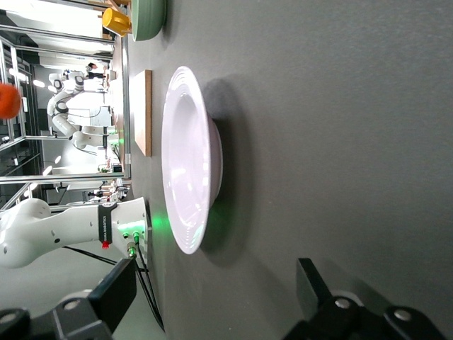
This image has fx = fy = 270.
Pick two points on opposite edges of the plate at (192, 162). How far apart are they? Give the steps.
Actual size ≈ 18.5 cm
Edge pixels: (187, 67), (196, 249)
Apparent size = sqrt((196 - 187)^2 + (249 - 67)^2) = 182 px
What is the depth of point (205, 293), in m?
0.366
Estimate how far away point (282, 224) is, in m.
0.199
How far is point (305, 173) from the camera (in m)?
0.174
